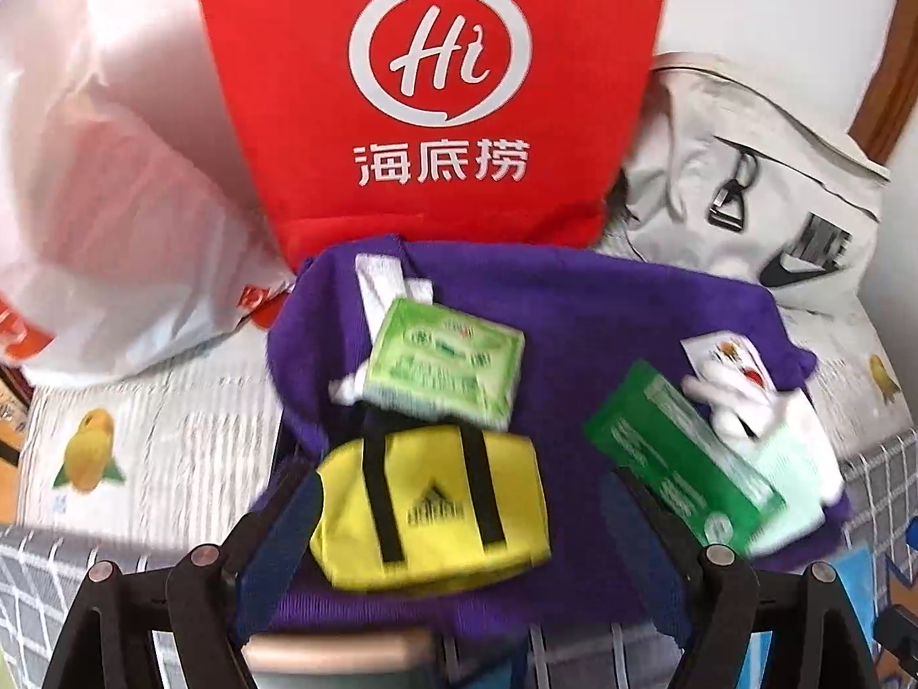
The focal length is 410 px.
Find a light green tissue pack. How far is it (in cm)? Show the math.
Position in the image: (446, 367)
Edges: (373, 345), (517, 385)
Size in pixels = sqrt((517 - 373)^2 + (385 - 345)^2) = 149 px
Real size: about 7.4 cm
Depth = focal length * real size / size in pixels = 410 * 7.4 / 149 = 20.4 cm
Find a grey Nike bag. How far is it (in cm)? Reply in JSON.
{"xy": [774, 194], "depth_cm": 21.4}
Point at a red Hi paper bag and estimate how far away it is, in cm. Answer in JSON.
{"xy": [443, 69], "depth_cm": 15.6}
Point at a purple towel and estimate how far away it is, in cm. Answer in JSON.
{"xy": [575, 314], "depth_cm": 26.1}
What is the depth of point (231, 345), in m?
0.242
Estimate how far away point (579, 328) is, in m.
0.256
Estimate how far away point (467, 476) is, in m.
0.180
